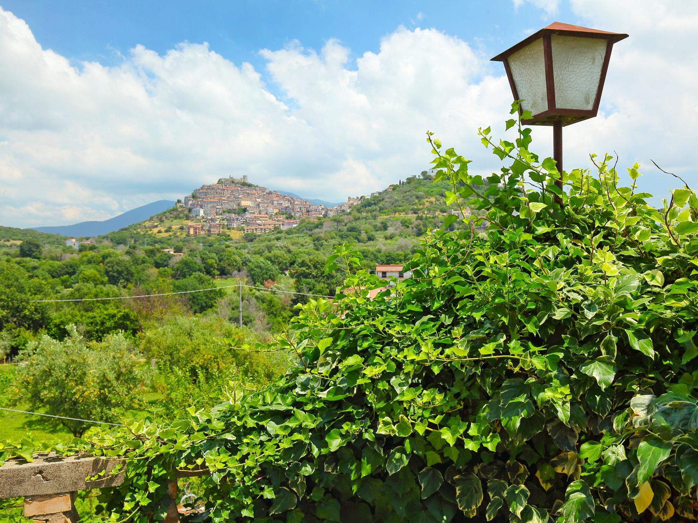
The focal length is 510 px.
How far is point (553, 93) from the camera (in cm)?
236.9
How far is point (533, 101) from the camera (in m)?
2.42
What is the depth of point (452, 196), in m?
2.23
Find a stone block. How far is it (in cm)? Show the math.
Location: (49, 504)
Edges: (24, 507), (75, 500)
Apparent size = √((75 − 24)² + (507 − 500)²) = 51 px
True size ≈ 22.0 cm
Depth = focal length × true size ÷ apparent size = 510 × 22.0 ÷ 51 = 220.0 cm
